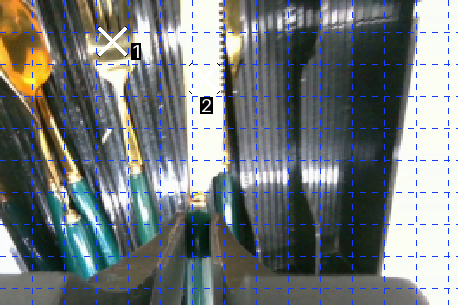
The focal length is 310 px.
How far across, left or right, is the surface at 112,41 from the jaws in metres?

It's 0.045m left.

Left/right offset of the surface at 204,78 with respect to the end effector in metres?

For the surface at 204,78: 0.004m right.

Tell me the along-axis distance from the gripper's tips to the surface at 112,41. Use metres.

0.076m more.

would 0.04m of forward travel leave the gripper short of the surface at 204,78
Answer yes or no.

No.

